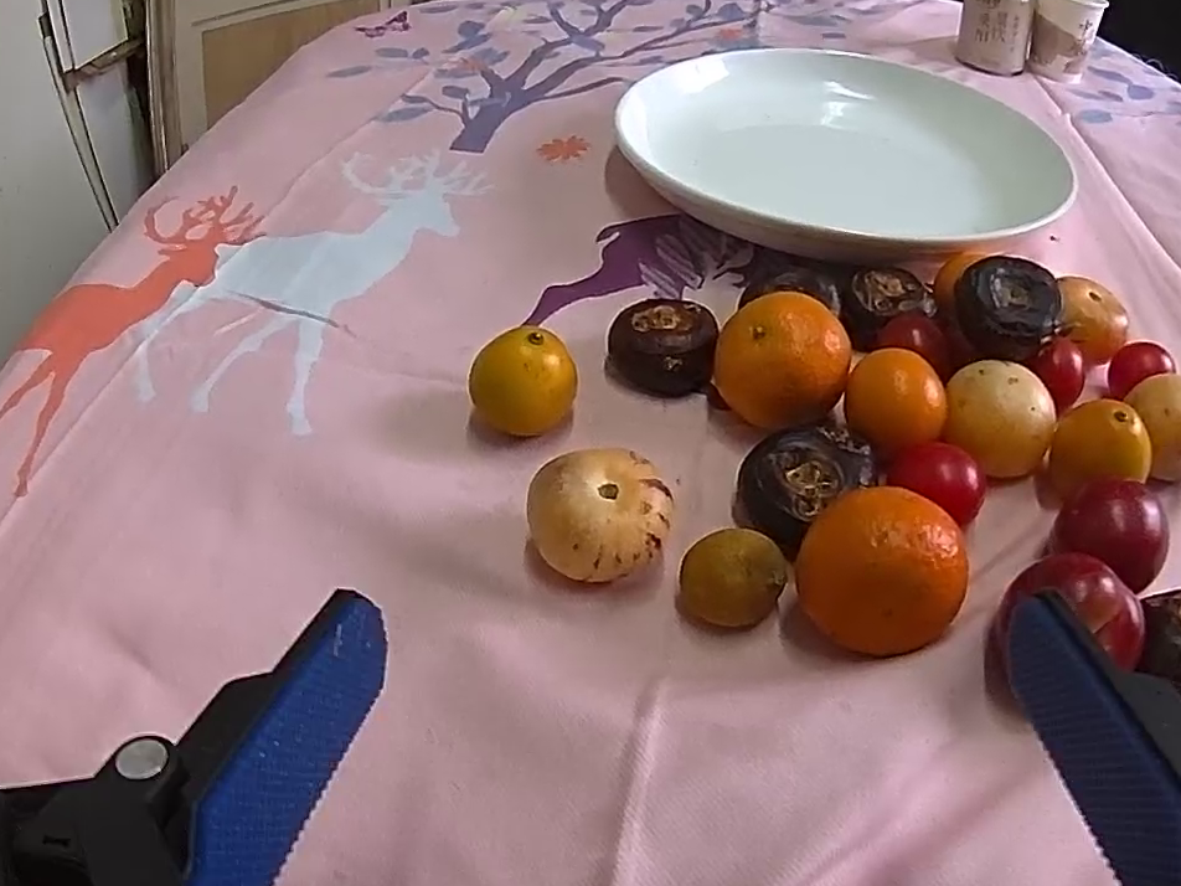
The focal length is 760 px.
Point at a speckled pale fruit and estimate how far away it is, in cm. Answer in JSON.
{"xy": [598, 508], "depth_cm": 20.4}
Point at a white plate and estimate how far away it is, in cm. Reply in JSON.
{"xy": [819, 154], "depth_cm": 43.2}
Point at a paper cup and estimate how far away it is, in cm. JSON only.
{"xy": [1067, 14], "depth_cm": 55.8}
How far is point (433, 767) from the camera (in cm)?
16.4
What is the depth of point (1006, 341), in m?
0.251
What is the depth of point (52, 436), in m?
0.234
